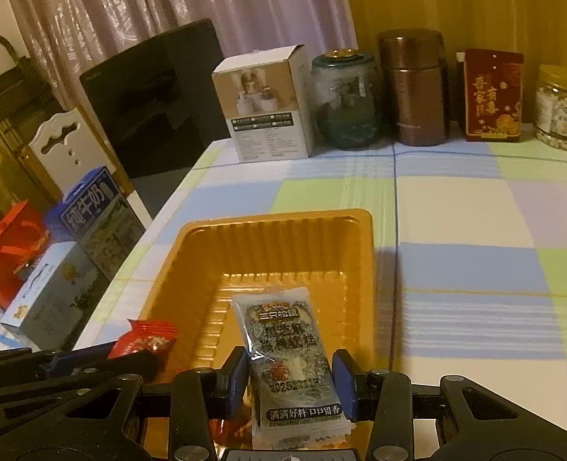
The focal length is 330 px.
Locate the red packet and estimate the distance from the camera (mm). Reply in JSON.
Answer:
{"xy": [147, 337], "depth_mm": 183}

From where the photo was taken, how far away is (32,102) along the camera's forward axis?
156.7 cm

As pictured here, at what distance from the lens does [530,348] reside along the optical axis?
23.2cm

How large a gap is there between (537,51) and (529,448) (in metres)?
0.69

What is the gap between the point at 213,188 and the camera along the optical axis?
0.58 metres

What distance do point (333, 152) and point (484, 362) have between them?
1.393ft

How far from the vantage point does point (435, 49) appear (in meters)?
0.44

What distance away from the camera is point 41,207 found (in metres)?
1.56

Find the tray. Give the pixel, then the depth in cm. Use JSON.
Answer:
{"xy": [272, 221], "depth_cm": 35.7}

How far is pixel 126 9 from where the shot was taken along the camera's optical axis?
1252mm

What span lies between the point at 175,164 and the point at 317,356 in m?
0.86

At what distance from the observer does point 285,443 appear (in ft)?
0.38

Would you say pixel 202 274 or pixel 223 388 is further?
pixel 202 274

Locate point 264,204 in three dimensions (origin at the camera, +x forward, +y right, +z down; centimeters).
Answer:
(50.1, -2.8, -3.8)

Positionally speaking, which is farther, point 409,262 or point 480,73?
point 480,73

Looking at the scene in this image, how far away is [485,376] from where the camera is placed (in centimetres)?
23.0

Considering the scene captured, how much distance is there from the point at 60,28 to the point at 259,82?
1738 millimetres

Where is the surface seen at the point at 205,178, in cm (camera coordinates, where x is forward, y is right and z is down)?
(61.6, -14.5, -9.9)

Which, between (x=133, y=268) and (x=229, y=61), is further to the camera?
(x=229, y=61)

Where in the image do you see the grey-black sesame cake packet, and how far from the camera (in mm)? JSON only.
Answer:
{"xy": [287, 337], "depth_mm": 140}
